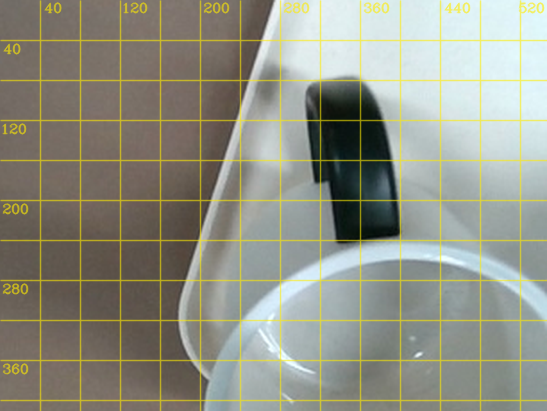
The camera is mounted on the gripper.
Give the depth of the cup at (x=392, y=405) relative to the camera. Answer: 24.8 centimetres
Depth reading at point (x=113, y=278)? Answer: 25.2 centimetres
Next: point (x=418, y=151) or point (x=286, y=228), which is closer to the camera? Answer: point (x=286, y=228)
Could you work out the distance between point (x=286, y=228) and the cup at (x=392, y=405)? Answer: 8.9 centimetres
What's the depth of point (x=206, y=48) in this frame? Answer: 22.9 centimetres
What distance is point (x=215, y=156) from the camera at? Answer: 24.0 centimetres
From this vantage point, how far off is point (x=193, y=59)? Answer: 23.0 centimetres
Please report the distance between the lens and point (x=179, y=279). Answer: 25.3 centimetres
